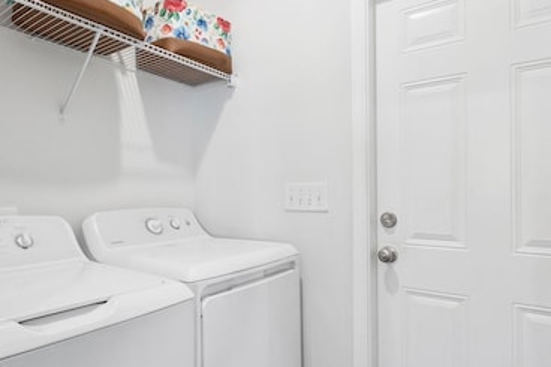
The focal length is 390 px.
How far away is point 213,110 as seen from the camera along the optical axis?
2012 mm

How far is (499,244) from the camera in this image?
1424mm

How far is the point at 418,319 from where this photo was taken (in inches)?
61.0

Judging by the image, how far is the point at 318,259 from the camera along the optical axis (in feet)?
5.57

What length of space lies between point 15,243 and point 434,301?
145 centimetres

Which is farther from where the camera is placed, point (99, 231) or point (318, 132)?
point (318, 132)

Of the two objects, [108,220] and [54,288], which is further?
[108,220]

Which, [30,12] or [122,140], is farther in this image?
[122,140]

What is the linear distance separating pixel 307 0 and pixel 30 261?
149 centimetres

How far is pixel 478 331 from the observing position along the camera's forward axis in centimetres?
145

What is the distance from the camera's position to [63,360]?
711mm

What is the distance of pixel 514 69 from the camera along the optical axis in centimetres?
141

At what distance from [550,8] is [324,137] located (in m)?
0.81

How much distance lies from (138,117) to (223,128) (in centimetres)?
42

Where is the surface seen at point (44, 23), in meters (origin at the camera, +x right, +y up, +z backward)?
(-0.79, 0.54, -1.27)

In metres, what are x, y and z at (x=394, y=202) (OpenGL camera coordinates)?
(0.45, -0.08, -1.60)

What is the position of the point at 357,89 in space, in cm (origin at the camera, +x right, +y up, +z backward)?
(30, 36, -160)

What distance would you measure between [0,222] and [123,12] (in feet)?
2.58

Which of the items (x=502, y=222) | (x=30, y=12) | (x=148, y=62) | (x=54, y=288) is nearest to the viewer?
(x=54, y=288)

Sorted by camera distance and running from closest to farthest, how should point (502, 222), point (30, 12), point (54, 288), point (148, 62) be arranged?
1. point (54, 288)
2. point (30, 12)
3. point (502, 222)
4. point (148, 62)

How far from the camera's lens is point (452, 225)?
1.50 m

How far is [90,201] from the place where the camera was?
1560 mm

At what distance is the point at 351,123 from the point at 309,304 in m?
0.78
